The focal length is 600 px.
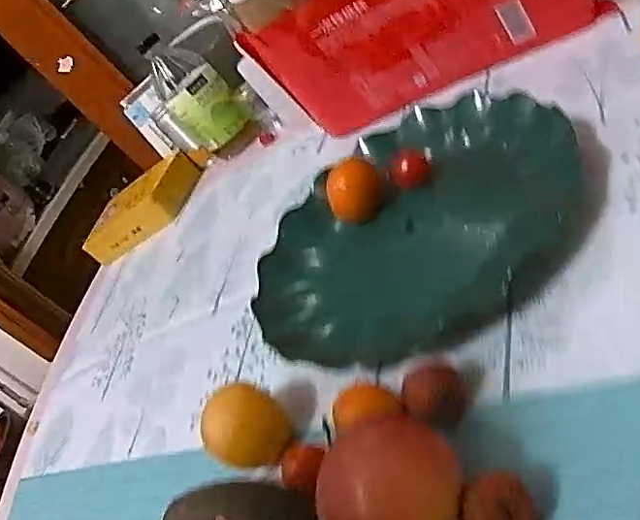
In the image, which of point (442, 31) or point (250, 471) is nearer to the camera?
point (250, 471)

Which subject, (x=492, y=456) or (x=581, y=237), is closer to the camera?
(x=492, y=456)

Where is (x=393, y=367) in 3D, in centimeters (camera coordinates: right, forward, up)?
(4.2, 33.1, -6.1)

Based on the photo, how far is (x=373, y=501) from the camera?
0.210 metres

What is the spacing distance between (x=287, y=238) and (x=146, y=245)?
14.56 inches

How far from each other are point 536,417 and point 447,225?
160 millimetres

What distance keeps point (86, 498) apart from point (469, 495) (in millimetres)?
403

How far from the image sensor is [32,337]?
1439 mm

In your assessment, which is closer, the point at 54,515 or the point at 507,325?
the point at 507,325

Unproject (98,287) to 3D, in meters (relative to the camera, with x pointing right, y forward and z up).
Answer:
(-0.320, 0.817, -0.023)

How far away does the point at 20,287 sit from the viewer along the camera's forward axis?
4.640 ft

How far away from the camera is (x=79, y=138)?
1846 millimetres

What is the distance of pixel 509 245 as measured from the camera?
314mm

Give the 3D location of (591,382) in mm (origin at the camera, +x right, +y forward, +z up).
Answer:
(122, 244, -53)

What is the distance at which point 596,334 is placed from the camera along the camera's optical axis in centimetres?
25.9

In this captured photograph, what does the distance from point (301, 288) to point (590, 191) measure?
0.207 metres

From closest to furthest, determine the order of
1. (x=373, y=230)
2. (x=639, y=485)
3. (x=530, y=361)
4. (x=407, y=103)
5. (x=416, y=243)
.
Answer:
(x=639, y=485), (x=530, y=361), (x=416, y=243), (x=373, y=230), (x=407, y=103)

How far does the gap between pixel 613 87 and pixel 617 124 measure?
51 mm

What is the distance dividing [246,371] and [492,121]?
25.1cm

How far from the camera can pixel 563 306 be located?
282 millimetres

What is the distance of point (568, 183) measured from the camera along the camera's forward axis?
0.304 m

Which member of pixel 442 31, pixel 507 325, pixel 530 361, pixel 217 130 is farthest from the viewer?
pixel 217 130

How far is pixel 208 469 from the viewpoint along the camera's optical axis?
1.259 feet
